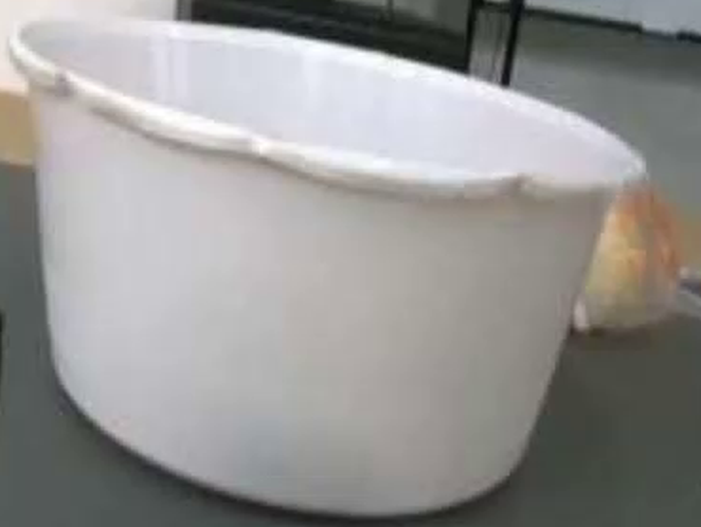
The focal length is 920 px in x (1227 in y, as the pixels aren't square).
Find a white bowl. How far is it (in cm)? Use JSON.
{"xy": [317, 249], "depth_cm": 24.3}
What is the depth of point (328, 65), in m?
0.43
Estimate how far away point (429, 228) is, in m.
0.24
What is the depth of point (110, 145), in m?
0.25
